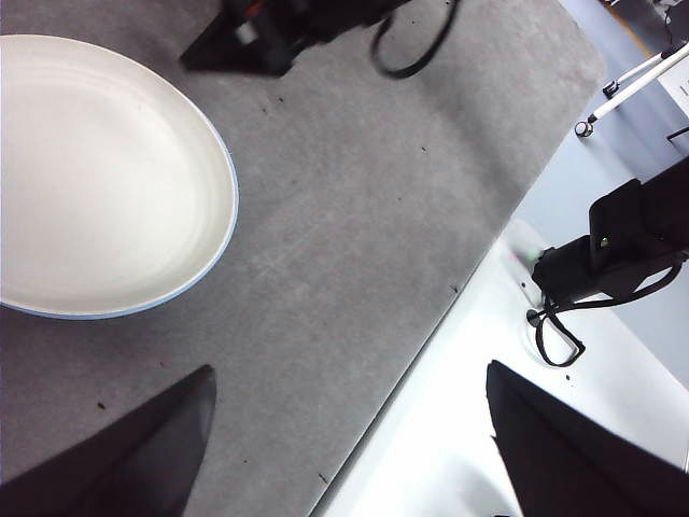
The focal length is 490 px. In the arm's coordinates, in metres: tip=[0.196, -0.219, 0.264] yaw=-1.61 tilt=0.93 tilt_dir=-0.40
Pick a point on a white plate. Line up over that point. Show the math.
White plate: pixel (98, 183)
Going straight down, the gripper lands at: (194, 464)
Offset right in the picture: about -0.091 m
Offset up in the picture: about 0.164 m
Picture right, in the arm's axes = (cos(yaw), sin(yaw)) = (cos(-1.61), sin(-1.61)) = (-0.039, -0.999)
Picture up, in the arm's axes = (-sin(yaw), cos(yaw)) = (0.999, -0.039)
Move = offset right * picture right + offset up * picture up = -0.091 * (-0.039, -0.999) + 0.164 * (0.999, -0.039) = (0.167, 0.085) m
Goal = tip + move = (0.196, -0.219) + (0.167, 0.085) = (0.363, -0.134) m
Length of the move = sqrt(0.167^2 + 0.085^2) = 0.187 m
Lined up already (within 0.02 m)? 0.187 >= 0.02, so no
